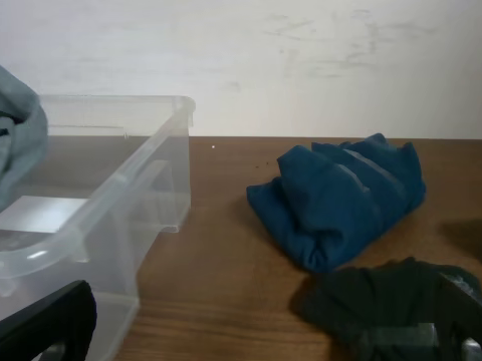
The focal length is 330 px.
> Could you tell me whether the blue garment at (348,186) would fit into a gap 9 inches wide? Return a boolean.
True
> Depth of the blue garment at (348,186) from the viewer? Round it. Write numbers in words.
Twelve inches.
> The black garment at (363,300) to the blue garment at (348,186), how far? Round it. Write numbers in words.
Four inches.
